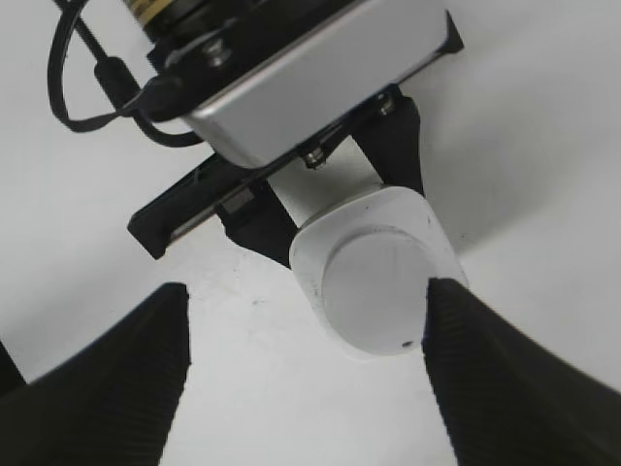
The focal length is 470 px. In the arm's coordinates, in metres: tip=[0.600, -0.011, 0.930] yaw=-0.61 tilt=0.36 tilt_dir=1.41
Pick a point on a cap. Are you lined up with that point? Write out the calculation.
Cap: pixel (379, 276)
Spot straight below the gripper: (319, 290)
Error right in the image ≈ 0.019 m
Error up in the image ≈ 0.005 m
Image right, in the arm's axes = (cos(yaw), sin(yaw)) = (cos(-0.61), sin(-0.61)) = (0.820, -0.573)
Image up, in the arm's axes = (-sin(yaw), cos(yaw)) = (0.573, 0.820)
Move = error right · image right + error up · image up = 0.019 · (0.820, -0.573) + 0.005 · (0.573, 0.820) = (0.018, -0.007) m
Goal = tip + move = (0.600, -0.011) + (0.018, -0.007) = (0.618, -0.018) m
Distance to move = √(0.018² + (-0.007)²) = 0.019 m
Lined up (within 0.02 m)? 0.019 < 0.02, so yes
